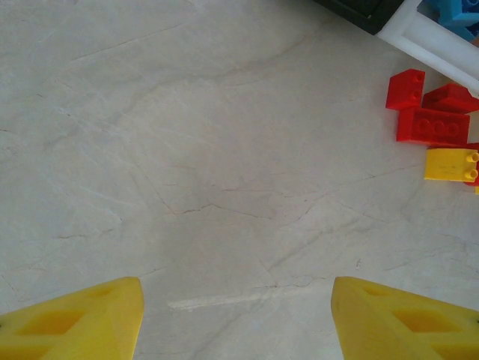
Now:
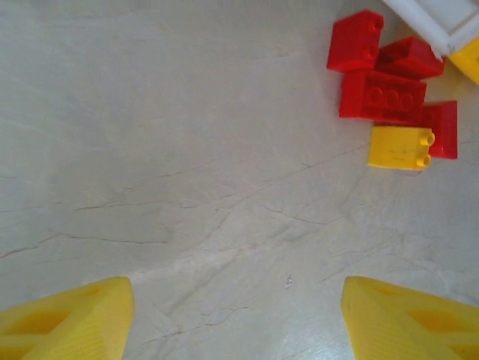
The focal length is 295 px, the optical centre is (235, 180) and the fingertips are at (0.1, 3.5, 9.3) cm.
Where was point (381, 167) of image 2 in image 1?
[435, 180]
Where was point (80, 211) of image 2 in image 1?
[224, 191]
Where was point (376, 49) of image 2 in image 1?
[421, 93]
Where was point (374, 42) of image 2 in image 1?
[418, 88]
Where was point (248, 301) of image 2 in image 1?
[326, 274]
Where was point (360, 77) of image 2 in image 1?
[410, 112]
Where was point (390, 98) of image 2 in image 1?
[437, 127]
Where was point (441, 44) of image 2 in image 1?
[475, 87]
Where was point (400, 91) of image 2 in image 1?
[445, 121]
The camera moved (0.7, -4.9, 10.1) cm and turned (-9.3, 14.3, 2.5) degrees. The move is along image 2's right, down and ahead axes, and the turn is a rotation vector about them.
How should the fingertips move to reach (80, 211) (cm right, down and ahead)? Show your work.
Match in image 1: (224, 191)
Lens distortion: small
With the camera's turn undone = (224, 191) rotated by (9.3, -14.3, -2.5) degrees = (147, 144)
Shift in x = 147 - 80 = 67 px
Pixels from centre = 147 - 235 = -88 px
Depth = (focal length × move right - pixels from centre × move ahead) / shift = (295 × 0.7 - (-88) × 10.1) / 67 = (206.5 - (-888.8)) / 67 = 1095.3 / 67 = 16.3 cm
Right of the camera = (x - centre x) × depth / focal length = (80 - 235) × 16.3 / 295 = -8.6 cm
Down from the camera = (y - centre y) × depth / focal length = (211 - 180) × 16.3 / 295 = 1.7 cm
Offset = (right, down, depth) - fingertips = (-8.6, 1.7, 16.3) - (0.1, 3.5, 9.3) = (-8.7, -1.8, 7.0) cm
If I closed now, would that point be between the fingertips? no
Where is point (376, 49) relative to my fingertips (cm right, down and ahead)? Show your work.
Match in image 1: (421, 93)
Lens distortion: small
With the camera's turn undone = (421, 93) rotated by (9.3, -14.3, -2.5) degrees = (334, 45)
Shift in x = 334 - 376 = -42 px
Pixels from centre = 334 - 235 = 99 px
Depth = (focal length × move right - pixels from centre × move ahead) / shift = (295 × 0.7 - 99 × 10.1) / (-42) = (206.5 - 999.9) / (-42) = -793.4 / (-42) = 18.9 cm
Right of the camera ≈ 9.2 cm
Down from the camera ≈ -8.5 cm
Offset = (right, down, depth) - fingertips = (9.2, -8.5, 18.9) - (0.1, 3.5, 9.3) = (9.1, -12.0, 9.6) cm
If I closed now, would that point be between the fingertips? no
